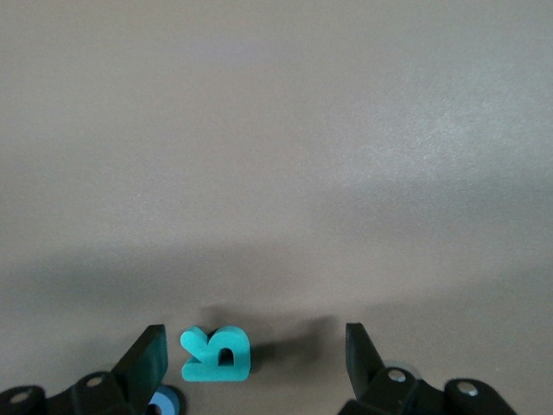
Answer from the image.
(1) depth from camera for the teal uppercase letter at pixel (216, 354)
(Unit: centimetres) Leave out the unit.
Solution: 16.6
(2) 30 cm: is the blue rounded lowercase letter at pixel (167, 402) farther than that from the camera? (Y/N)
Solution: N
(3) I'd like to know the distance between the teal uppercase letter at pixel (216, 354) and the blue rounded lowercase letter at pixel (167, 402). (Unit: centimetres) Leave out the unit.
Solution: 3.6
